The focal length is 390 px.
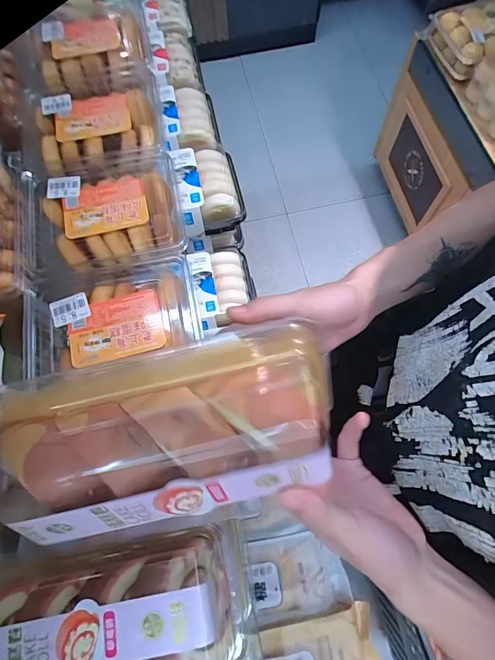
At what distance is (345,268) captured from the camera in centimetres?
161.6

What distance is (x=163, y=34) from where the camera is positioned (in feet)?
2.45

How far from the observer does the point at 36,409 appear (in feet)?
0.75

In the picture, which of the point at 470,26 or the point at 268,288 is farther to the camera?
the point at 268,288

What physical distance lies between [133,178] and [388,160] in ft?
4.03

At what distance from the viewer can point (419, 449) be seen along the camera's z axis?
0.30 metres

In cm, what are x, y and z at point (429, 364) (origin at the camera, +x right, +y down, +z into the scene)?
(14.0, 2.7, 29.9)

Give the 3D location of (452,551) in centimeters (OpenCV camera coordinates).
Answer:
(15.8, 17.2, 29.9)

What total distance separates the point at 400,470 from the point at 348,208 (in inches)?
53.42

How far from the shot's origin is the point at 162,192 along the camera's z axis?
47.9 centimetres

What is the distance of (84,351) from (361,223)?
1.38 m

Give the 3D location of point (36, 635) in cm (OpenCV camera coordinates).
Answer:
(-14.2, 20.6, 26.1)

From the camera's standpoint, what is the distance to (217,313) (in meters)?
0.67

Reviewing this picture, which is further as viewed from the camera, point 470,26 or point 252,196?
point 252,196

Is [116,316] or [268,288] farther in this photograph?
[268,288]

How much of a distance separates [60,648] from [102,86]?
634mm

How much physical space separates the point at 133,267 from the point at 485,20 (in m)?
1.21

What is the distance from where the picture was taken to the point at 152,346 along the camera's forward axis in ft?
1.32

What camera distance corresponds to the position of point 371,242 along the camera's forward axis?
158.1 cm

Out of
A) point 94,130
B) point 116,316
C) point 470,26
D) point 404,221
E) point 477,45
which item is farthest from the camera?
point 404,221

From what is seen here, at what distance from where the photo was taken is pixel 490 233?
340 mm

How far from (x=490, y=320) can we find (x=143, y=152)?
437 millimetres

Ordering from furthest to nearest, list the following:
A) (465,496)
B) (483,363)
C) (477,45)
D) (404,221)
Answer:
(404,221) → (477,45) → (465,496) → (483,363)
